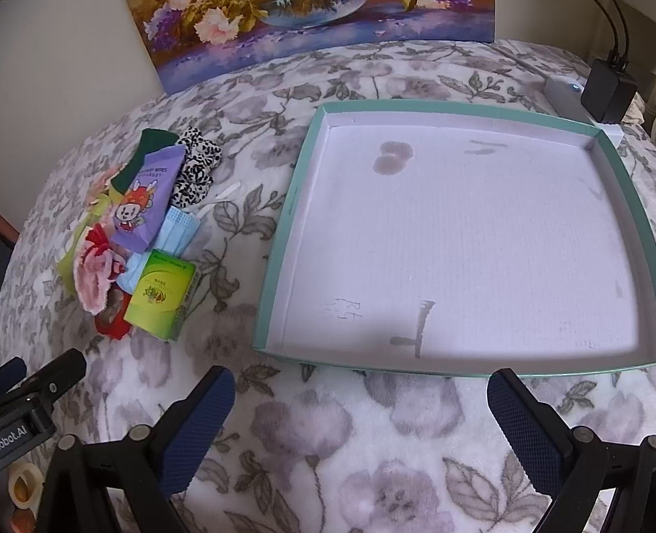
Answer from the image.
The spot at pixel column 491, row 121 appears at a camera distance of two hundred thirty-four millimetres.
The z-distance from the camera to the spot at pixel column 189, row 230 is two hundred fifty-five millimetres.
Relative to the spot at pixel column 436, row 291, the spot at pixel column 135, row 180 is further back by forty-five millimetres.
